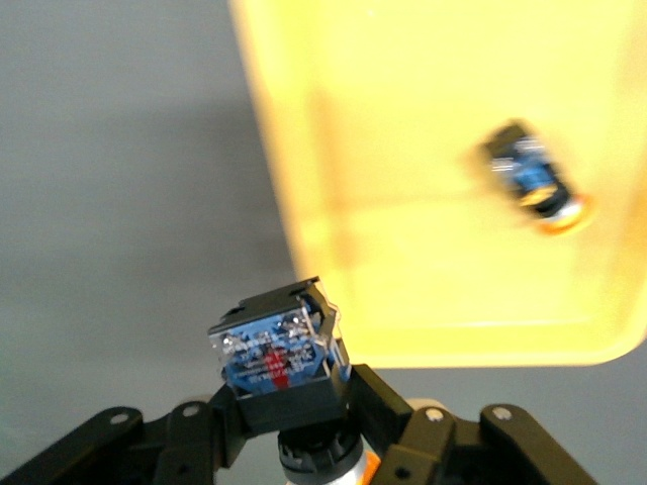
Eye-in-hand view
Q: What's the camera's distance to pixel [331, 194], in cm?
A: ~29.7 cm.
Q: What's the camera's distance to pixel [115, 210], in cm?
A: ~33.2 cm.
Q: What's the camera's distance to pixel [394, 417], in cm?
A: ~11.1 cm.
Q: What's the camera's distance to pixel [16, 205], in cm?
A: ~34.0 cm.
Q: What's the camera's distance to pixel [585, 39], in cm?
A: ~22.6 cm.
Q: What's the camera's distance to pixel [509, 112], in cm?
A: ~25.3 cm.
